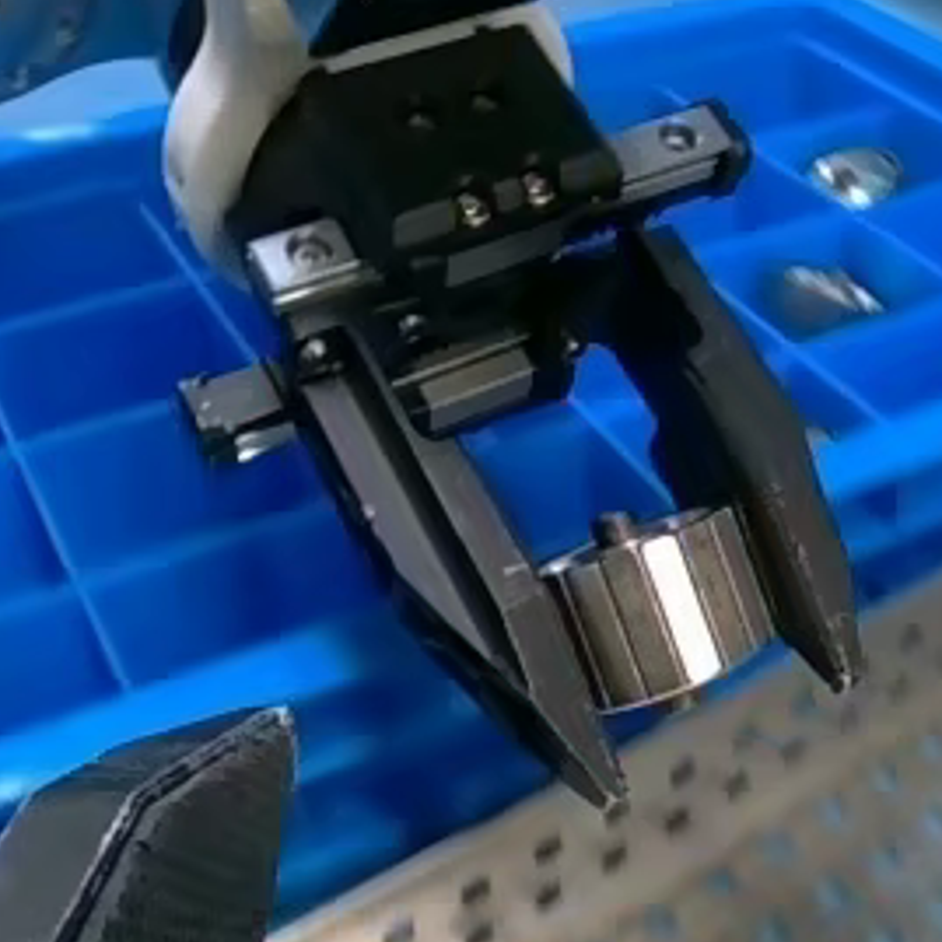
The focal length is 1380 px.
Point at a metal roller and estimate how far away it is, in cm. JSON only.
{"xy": [667, 607], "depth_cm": 20.0}
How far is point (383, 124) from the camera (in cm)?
20.3
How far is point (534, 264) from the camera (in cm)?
21.8
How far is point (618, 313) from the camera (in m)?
0.233
